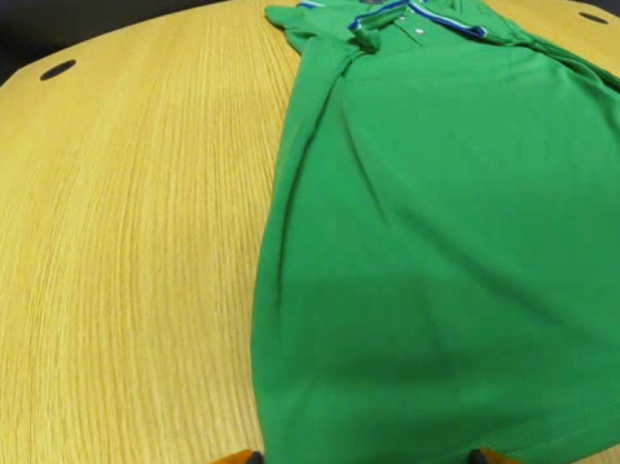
distance from the green polo shirt at pixel (480, 256) to the surface at (513, 222) (cm): 3.0
depth reading for the green polo shirt at pixel (480, 256) (cm): 16.1
depth gap the surface at (546, 27) vs the surface at (559, 61) (cm): 9.4
the wooden tabletop at pixel (65, 282) range from camera (cm): 18.4
